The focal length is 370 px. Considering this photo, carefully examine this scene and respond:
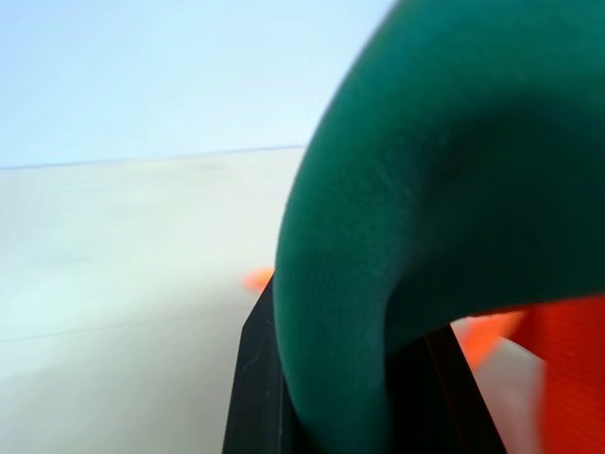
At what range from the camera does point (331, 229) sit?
0.053 meters

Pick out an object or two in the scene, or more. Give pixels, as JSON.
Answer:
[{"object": "teal edging", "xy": [397, 236]}]

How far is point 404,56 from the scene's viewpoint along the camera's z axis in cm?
4.6

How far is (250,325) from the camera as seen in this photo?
68 millimetres

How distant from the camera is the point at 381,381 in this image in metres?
0.060

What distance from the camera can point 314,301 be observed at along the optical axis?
5.4cm

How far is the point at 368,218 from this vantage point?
0.171 feet

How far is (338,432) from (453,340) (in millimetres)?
25

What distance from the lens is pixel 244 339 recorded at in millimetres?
66

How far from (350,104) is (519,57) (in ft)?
0.079

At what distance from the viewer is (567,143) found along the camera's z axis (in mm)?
51

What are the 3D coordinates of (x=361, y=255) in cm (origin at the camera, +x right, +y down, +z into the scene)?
(0.9, 0.4, 5.3)

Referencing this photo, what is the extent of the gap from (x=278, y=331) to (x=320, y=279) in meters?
0.011

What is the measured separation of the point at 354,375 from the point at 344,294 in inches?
0.51

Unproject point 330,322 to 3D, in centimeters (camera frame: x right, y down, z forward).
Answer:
(0.5, 1.4, 5.4)
